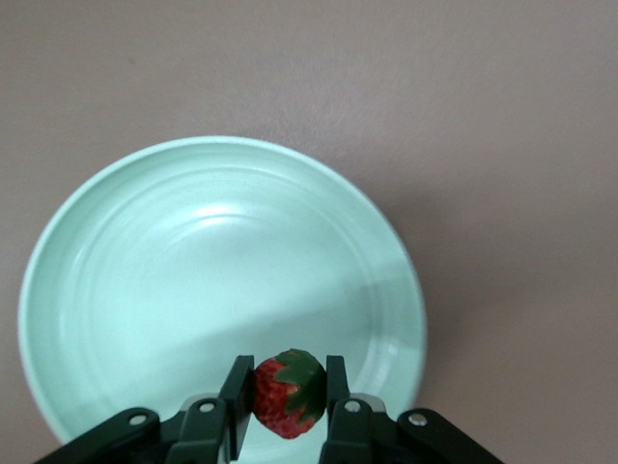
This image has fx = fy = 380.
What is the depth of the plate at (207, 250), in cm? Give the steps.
Actual size ≈ 19.1 cm
Opposite edges: (20, 297), (413, 267)
Size in the image = √((413 - 20)² + (297 - 267)²) = 394 px
Distance from the camera = focal length × actual size / size in the image = 380 × 19.1 / 394 = 18.4 cm
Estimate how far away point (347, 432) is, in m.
0.102
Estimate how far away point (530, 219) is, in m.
0.203
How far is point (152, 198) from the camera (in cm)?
18.9
